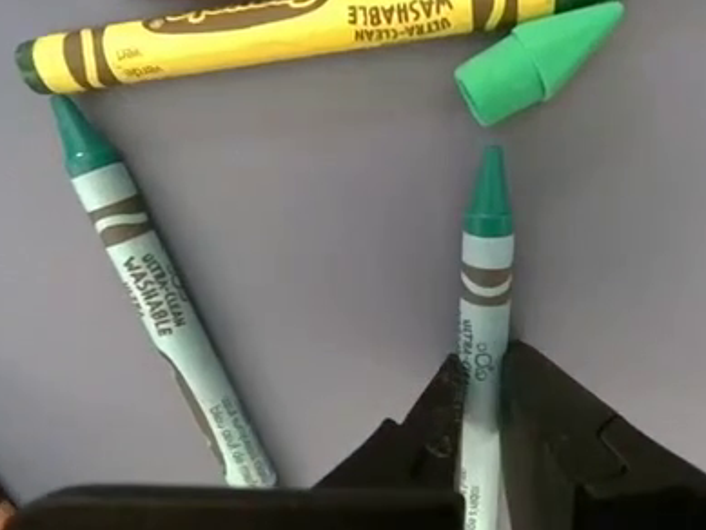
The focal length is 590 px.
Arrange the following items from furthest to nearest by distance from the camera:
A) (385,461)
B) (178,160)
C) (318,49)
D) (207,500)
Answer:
1. (178,160)
2. (318,49)
3. (385,461)
4. (207,500)

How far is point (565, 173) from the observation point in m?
0.099

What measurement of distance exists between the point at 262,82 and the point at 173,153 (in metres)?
0.021

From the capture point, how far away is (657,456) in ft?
0.200

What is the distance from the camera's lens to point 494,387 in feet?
0.270

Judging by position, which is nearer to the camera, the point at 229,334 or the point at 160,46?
the point at 160,46

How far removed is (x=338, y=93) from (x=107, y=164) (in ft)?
0.137

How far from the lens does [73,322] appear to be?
0.411 ft

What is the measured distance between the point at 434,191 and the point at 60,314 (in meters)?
0.081

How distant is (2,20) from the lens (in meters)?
0.106

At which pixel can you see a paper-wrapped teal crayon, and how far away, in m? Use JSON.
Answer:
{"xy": [481, 356], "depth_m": 0.095}

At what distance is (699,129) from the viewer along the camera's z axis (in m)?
0.093

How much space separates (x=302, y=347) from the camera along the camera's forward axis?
11.9 centimetres

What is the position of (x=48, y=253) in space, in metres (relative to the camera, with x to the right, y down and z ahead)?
(-0.060, -0.002, 0.120)

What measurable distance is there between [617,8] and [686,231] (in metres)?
0.042

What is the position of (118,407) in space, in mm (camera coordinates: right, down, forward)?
(-50, 31, 131)

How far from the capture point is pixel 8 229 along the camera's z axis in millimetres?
120

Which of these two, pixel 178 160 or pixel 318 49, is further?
pixel 178 160
